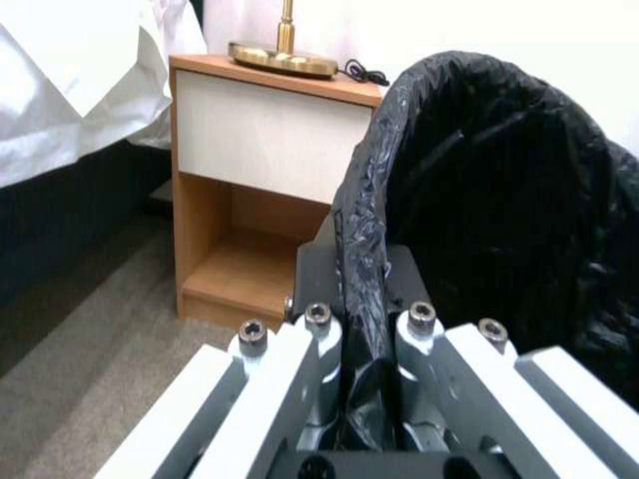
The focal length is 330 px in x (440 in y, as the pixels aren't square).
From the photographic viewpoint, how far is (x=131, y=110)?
1.679 feet

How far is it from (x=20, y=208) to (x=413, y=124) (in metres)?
0.548

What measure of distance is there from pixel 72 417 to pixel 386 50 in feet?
3.104

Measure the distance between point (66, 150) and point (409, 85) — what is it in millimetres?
484

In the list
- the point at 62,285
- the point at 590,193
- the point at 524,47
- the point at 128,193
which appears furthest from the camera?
the point at 524,47

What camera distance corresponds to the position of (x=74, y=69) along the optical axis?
15.17 inches

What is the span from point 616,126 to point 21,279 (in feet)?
4.436

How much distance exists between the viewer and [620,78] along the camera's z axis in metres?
0.854

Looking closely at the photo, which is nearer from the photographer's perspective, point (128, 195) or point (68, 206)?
point (68, 206)

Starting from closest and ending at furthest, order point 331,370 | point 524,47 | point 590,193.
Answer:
point 331,370 < point 590,193 < point 524,47

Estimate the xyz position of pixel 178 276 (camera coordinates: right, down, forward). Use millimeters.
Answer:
(-319, 64, 729)

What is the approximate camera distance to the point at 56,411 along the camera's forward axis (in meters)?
0.548

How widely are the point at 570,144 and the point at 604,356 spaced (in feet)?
0.321

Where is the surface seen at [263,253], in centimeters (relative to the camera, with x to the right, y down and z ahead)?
(-15.6, 3.0, 90.8)

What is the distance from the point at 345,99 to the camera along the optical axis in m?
0.564

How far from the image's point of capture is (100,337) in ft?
2.232

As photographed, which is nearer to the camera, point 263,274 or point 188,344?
point 188,344

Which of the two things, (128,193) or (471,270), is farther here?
(128,193)

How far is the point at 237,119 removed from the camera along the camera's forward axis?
603mm

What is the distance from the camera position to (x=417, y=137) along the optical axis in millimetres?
159

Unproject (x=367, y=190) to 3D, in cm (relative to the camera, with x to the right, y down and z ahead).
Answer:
(1.7, -1.3, 11.3)

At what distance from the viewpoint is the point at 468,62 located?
0.158 meters

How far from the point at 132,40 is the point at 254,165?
25.7cm
